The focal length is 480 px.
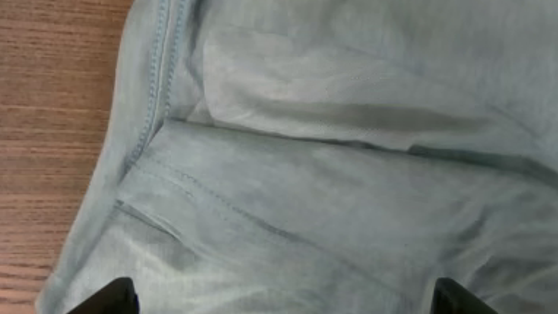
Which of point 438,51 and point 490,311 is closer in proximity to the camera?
point 490,311

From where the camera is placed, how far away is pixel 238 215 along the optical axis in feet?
0.669

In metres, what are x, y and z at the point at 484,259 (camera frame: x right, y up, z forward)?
(0.102, -0.050, 0.234)

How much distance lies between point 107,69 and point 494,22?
162 millimetres

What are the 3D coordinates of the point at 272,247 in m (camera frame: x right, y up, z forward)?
(-0.003, -0.040, 0.211)

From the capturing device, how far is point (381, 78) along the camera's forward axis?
0.647 ft

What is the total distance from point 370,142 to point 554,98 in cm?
9.2

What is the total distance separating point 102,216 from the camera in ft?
0.638

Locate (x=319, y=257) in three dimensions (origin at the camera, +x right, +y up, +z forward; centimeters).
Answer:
(1.8, -4.6, 21.8)

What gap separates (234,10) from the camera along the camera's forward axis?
18.1 centimetres

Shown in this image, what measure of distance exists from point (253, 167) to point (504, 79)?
11.9 centimetres

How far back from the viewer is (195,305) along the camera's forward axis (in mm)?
213

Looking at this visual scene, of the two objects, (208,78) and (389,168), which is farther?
(389,168)

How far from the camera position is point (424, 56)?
19.9 centimetres

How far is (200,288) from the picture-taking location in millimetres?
210

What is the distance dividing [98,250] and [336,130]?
0.110 metres

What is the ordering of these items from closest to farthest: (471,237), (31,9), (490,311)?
(490,311)
(31,9)
(471,237)

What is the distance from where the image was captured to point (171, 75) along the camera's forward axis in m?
0.183

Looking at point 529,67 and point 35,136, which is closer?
point 35,136

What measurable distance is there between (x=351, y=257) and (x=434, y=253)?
0.042 meters

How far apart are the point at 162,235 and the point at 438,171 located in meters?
0.125

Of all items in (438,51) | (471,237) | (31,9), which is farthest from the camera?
(471,237)

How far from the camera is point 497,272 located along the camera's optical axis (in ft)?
0.781
